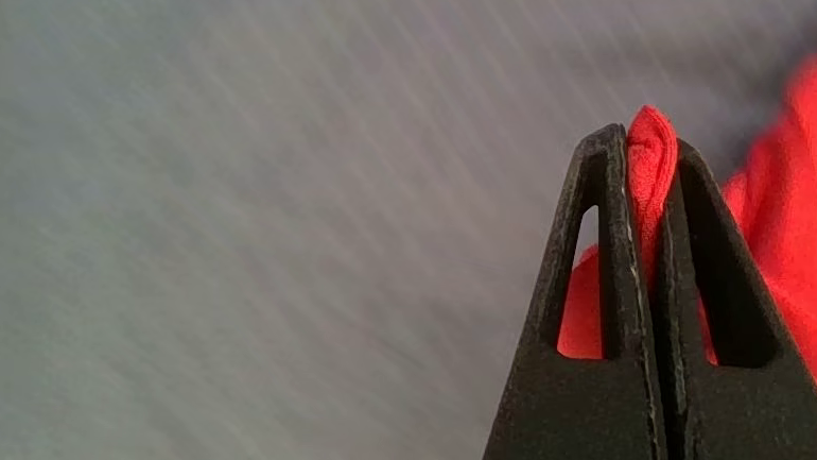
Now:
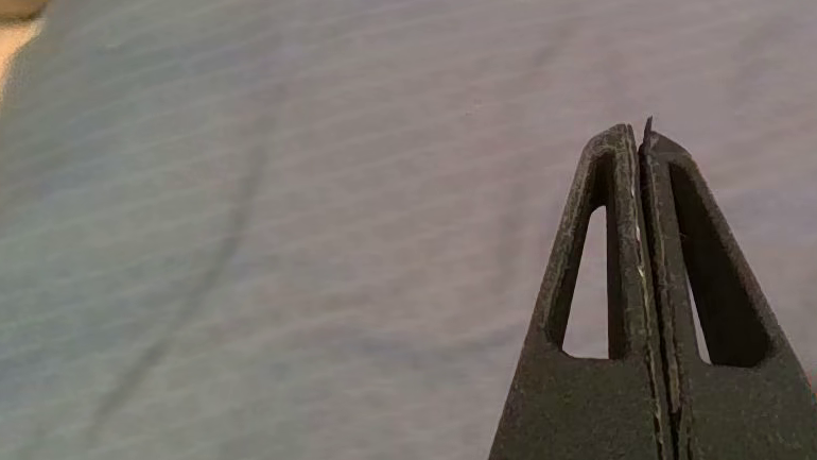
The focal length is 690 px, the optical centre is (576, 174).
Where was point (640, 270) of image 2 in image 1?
on the gripper
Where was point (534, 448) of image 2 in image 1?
on the gripper
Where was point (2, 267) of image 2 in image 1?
out of view
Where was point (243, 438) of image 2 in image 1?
out of view
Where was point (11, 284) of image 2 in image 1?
out of view
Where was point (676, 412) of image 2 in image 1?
on the gripper
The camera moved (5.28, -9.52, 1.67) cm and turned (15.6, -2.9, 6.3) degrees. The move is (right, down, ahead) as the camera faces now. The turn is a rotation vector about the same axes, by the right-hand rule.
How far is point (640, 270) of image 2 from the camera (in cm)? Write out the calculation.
Same point in image 1: it moves with the camera, so can't triangulate
Estimated depth ≈ 9.5 cm
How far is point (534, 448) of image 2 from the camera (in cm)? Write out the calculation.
Same point in image 1: it moves with the camera, so can't triangulate
Estimated depth ≈ 7.2 cm
